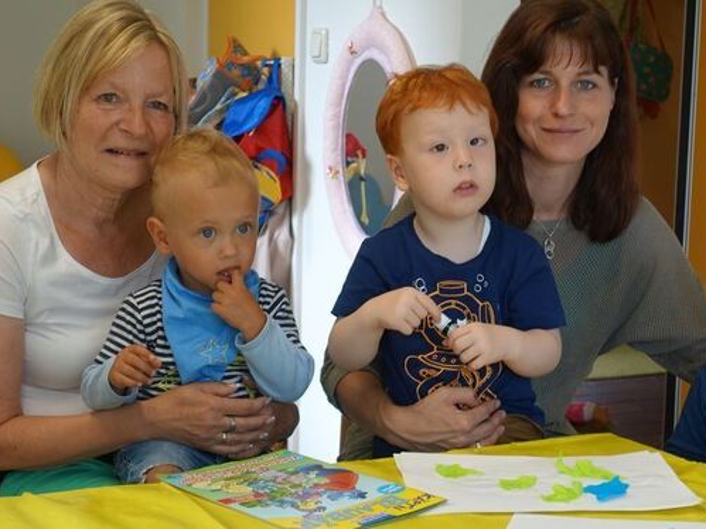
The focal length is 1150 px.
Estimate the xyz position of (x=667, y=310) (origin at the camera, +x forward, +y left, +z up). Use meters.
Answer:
(2.07, -0.57, -0.08)

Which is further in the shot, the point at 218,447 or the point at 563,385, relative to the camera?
the point at 563,385

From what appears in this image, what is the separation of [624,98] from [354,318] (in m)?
0.74

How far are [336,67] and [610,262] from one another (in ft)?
6.85

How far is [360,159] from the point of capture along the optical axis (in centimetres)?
377

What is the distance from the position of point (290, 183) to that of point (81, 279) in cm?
276

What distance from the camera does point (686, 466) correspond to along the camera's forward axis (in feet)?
4.73

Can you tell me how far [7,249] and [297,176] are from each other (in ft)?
9.09

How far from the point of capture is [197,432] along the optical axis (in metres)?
1.67

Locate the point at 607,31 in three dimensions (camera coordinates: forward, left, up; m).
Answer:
(2.00, -0.45, 0.41)

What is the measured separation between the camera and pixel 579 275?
6.82 ft

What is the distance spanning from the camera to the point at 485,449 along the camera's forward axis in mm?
1500

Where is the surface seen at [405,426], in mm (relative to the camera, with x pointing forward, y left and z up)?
(1726, -79, -243)

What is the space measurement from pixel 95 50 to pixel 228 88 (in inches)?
114

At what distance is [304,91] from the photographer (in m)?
4.46

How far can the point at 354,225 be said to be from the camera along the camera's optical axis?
383 cm

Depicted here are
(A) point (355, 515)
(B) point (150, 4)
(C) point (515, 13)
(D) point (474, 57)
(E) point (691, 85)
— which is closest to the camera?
(A) point (355, 515)

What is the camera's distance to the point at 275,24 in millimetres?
4858

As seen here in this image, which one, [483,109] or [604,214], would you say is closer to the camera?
[483,109]

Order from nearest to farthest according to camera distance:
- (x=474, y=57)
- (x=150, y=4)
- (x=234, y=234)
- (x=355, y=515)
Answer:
(x=355, y=515)
(x=234, y=234)
(x=474, y=57)
(x=150, y=4)

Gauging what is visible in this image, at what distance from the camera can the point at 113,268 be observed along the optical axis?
1877 millimetres

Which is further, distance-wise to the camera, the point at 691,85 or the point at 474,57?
the point at 691,85

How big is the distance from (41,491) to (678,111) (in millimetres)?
2843
